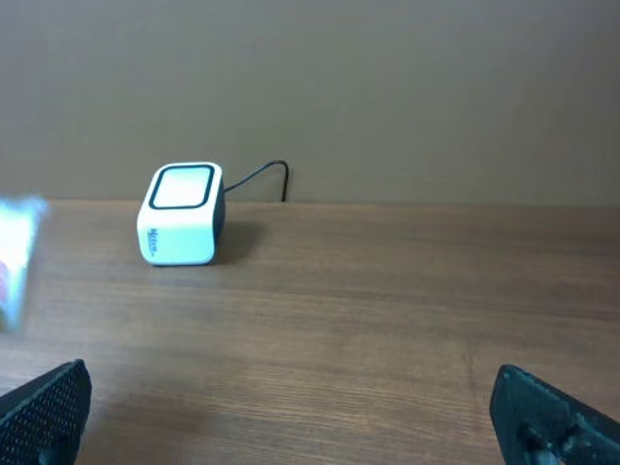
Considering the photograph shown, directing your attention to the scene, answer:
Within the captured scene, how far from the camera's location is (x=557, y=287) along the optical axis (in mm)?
426

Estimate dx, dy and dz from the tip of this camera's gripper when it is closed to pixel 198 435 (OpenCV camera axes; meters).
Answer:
(-0.072, 0.106, 0.190)

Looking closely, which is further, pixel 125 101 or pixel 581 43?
pixel 125 101

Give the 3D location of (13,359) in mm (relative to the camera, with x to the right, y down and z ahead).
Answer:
(-262, 112, 355)

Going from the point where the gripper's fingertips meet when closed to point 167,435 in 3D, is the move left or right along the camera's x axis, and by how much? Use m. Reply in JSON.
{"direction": "left", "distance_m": 0.094}

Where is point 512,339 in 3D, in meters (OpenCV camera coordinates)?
(0.171, 0.090, 0.362)

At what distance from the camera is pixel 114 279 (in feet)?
1.526

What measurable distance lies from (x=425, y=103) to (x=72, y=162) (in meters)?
0.544

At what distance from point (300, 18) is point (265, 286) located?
331mm

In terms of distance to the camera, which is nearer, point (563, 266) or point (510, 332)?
point (510, 332)

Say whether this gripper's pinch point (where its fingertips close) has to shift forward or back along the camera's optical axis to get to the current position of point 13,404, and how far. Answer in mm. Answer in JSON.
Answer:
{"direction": "back", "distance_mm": 26}

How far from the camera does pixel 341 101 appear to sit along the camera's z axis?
0.559 meters

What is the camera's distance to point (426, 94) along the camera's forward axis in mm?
542

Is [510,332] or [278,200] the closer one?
[510,332]

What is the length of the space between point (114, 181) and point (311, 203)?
32.2cm

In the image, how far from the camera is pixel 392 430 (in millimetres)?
285

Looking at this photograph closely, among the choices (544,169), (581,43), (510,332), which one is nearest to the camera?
(510,332)

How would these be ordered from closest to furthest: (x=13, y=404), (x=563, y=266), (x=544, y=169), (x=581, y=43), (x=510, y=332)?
(x=13, y=404) < (x=510, y=332) < (x=563, y=266) < (x=581, y=43) < (x=544, y=169)

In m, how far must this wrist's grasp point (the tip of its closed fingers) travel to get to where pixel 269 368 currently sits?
0.256

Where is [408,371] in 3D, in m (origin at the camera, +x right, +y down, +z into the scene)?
(0.077, 0.109, 0.333)

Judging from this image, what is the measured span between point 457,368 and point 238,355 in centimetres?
17.8

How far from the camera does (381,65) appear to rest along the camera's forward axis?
53.2cm

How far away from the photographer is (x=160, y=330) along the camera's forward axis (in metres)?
0.385

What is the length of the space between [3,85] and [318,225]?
0.522 metres

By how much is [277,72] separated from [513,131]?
317 millimetres

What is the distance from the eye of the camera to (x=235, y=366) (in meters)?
0.342

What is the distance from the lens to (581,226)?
21.05 inches
